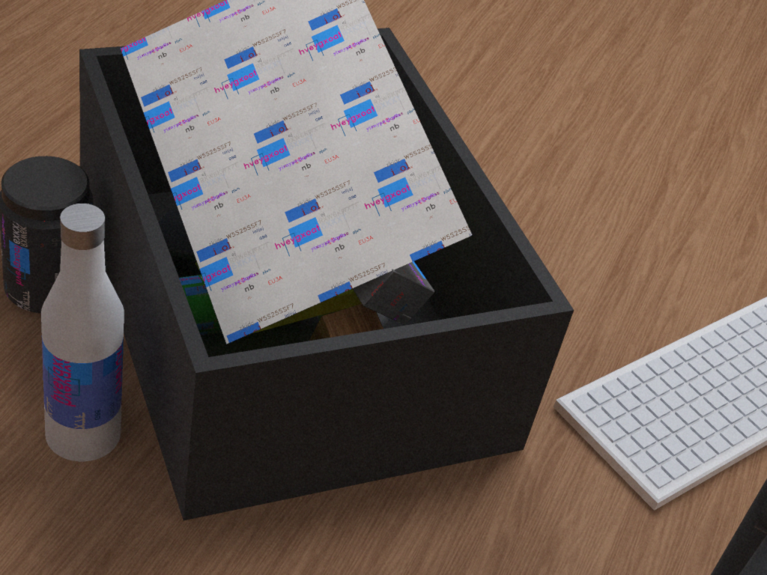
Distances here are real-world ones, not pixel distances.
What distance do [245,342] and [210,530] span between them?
20.3cm

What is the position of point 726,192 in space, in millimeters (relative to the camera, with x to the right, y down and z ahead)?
(384, -106, 1427)

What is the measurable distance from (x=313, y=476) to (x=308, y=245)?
184mm

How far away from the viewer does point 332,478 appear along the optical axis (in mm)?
1027

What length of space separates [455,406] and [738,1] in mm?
989

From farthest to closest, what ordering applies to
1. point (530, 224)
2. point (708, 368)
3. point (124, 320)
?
point (530, 224), point (708, 368), point (124, 320)

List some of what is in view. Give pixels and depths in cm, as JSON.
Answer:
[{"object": "bottle", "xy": [82, 344], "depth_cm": 92.8}, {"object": "jar", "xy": [36, 224], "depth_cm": 105.4}]

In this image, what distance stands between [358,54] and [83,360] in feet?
1.12

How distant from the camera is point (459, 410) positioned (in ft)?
3.36

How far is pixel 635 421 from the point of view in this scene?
1.12m

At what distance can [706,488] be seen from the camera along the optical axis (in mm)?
1102

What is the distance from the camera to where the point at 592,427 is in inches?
43.86

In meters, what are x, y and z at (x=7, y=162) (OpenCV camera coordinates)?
(-0.374, -0.125, 1.271)

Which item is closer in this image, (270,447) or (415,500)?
(270,447)

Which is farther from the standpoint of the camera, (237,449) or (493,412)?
(493,412)

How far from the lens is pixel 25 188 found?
105.8 cm

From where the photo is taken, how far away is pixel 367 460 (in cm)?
102.7

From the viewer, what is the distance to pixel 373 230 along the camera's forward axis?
100.9 cm
